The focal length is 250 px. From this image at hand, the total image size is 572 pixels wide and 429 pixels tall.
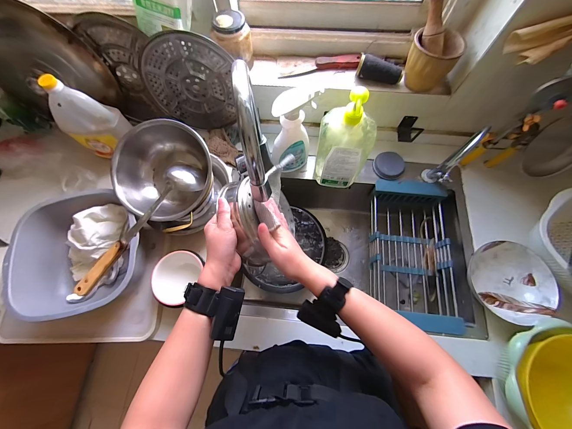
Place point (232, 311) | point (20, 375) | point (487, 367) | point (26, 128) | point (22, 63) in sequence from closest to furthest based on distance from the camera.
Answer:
point (232, 311), point (487, 367), point (22, 63), point (26, 128), point (20, 375)

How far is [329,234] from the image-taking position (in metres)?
0.836

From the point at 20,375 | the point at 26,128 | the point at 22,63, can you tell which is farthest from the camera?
the point at 20,375

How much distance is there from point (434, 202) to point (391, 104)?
0.296 meters

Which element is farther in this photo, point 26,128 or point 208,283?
point 26,128

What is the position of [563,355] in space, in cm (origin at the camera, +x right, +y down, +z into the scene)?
(57.7, 29.3, 51.0)

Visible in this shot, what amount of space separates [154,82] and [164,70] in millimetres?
48

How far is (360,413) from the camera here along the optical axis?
26.2 cm

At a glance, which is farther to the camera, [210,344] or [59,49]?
[59,49]

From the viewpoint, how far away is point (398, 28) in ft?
1.928

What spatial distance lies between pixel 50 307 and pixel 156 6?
26.60 inches

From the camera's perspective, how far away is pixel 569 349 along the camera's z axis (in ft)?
1.649

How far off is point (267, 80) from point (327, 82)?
148 millimetres

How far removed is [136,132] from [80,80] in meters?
0.269

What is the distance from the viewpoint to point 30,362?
0.909 m

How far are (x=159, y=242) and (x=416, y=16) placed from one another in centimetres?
81.5

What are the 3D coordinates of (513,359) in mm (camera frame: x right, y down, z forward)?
(425, 272, 460)

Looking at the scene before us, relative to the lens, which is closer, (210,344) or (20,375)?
(210,344)

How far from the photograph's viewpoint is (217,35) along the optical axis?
53.3cm

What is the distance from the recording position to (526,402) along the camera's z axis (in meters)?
0.430

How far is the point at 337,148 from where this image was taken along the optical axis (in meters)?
0.517

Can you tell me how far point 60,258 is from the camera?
0.590m

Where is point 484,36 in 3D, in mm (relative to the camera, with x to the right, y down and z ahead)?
(378, -339, 468)
